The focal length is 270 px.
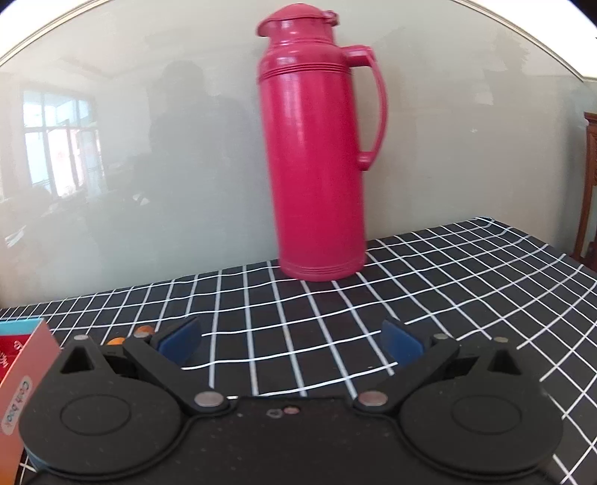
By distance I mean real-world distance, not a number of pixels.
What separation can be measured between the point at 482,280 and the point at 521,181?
18.80 inches

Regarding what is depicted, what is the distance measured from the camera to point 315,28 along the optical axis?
266 millimetres

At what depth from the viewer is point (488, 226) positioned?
475mm

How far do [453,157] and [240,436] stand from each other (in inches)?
23.55

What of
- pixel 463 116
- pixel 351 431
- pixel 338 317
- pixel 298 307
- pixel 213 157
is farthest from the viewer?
pixel 463 116

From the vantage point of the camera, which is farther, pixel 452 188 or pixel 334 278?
pixel 452 188

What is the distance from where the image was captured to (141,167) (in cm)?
38.2

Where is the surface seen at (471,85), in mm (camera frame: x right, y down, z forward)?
(389, -365, 426)

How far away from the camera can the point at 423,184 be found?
1.592ft

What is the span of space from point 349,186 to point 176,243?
0.290m

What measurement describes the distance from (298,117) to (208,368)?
293 mm

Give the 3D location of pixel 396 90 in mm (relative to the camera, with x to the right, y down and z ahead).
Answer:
(185, -294, 411)

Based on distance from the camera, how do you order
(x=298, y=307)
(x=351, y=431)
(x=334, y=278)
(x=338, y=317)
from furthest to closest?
(x=334, y=278)
(x=298, y=307)
(x=338, y=317)
(x=351, y=431)

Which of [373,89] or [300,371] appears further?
[373,89]

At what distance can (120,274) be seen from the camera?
43.1cm

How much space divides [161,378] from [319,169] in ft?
1.003

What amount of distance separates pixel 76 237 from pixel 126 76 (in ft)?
0.963

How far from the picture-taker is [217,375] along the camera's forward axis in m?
0.231

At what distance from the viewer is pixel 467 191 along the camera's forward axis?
51.1 cm

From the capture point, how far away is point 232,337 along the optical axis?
11.13 inches

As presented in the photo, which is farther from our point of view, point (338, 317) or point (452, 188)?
point (452, 188)

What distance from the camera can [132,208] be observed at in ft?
1.314

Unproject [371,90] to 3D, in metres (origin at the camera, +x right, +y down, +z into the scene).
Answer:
(0.135, -0.280, 0.405)
